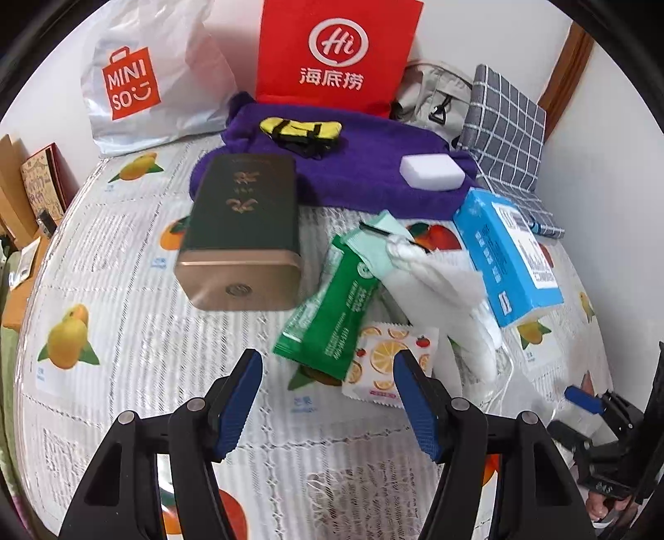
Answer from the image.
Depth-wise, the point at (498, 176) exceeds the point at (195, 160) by 0.120m.
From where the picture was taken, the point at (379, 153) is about 0.343m away.
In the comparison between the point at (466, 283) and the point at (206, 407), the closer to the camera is the point at (206, 407).
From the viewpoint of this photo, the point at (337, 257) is 0.227m away.
